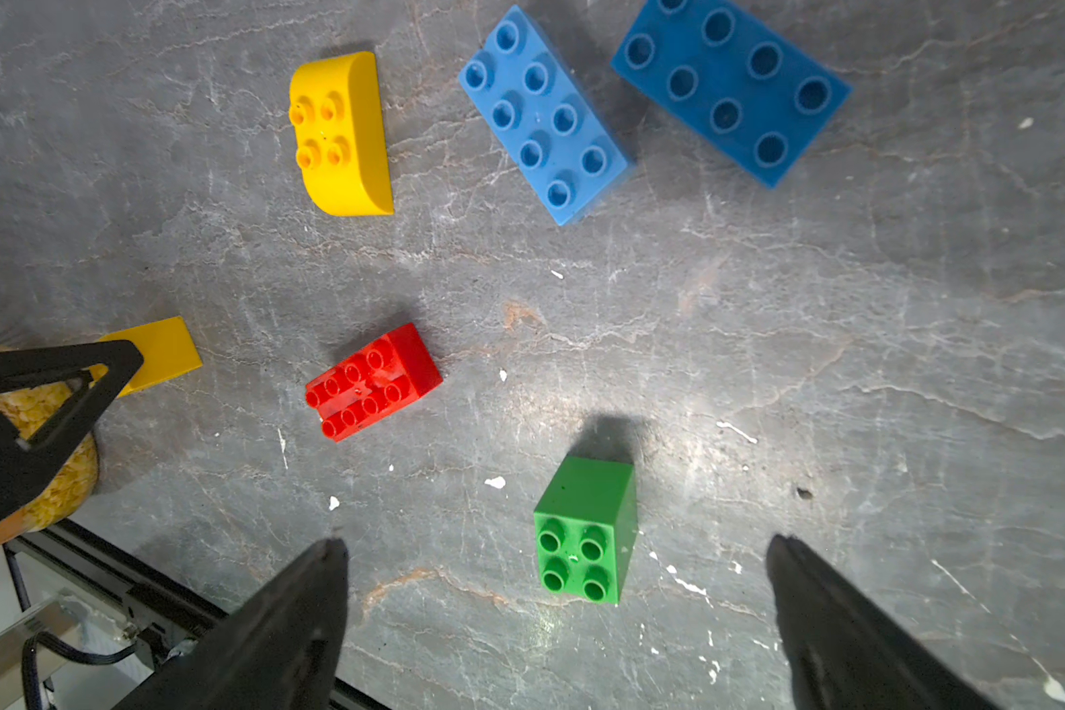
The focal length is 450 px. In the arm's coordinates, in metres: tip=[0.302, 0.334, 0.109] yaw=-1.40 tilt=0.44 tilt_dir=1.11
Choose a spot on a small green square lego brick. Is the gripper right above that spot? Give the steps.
Small green square lego brick: pixel (583, 515)
Going straight down, the gripper lands at: (648, 388)
Error right in the picture ≈ -0.016 m
Error up in the picture ≈ -0.037 m
Picture right, in the arm's axes = (cos(yaw), sin(yaw)) = (cos(-1.40), sin(-1.40)) = (0.170, -0.985)
Picture up, in the arm's axes = (-sin(yaw), cos(yaw)) = (0.985, 0.170)
Move = error right * picture right + error up * picture up = -0.016 * (0.170, -0.985) + (-0.037) * (0.985, 0.170) = (-0.039, 0.009) m
New position = tip + move = (0.302, 0.334) + (-0.039, 0.009) = (0.263, 0.343) m
Length of the move = sqrt((-0.039)^2 + 0.009^2) = 0.040 m
Lined up (within 0.02 m)? 0.040 >= 0.02, so no
